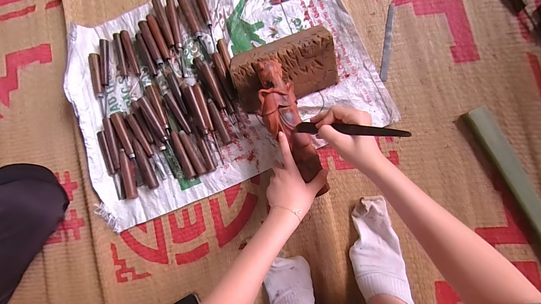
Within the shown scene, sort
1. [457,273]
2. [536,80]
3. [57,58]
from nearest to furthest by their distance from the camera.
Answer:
[457,273] → [536,80] → [57,58]

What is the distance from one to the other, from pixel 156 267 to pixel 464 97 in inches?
29.42

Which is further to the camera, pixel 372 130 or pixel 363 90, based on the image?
pixel 363 90

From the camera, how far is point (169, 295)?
574 mm

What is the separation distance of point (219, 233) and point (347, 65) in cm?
45.4

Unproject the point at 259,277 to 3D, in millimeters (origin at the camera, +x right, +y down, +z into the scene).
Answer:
(-15, 171, 346)

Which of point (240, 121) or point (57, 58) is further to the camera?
point (57, 58)

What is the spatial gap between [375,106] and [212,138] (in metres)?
0.354

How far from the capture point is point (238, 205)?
558 millimetres

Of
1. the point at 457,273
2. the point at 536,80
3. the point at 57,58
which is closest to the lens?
the point at 457,273

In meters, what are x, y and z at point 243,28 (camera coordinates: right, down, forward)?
(-0.060, -0.275, 0.563)

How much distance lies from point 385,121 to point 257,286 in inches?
15.47

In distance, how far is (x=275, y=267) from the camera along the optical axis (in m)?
0.509

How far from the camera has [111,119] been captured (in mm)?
591

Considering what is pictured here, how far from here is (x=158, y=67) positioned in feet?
1.934

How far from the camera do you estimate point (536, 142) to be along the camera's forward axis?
1.570 ft

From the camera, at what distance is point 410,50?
0.522 m

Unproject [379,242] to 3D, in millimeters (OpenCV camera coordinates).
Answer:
(216, 179, 504)

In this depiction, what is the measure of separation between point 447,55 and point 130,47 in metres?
0.694

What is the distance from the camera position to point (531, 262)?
47.6 centimetres

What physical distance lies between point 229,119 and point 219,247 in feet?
0.931

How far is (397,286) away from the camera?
0.463m

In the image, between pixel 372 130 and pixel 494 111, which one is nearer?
pixel 372 130
